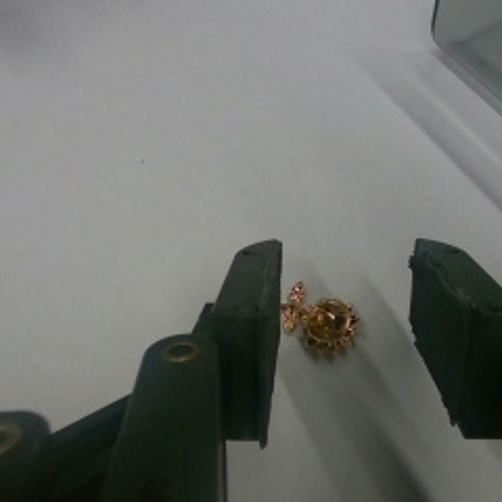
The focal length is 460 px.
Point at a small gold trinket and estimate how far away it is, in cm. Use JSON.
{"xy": [327, 318], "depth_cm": 11.7}
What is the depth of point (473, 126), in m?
0.146
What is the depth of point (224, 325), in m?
0.070
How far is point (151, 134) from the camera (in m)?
0.152
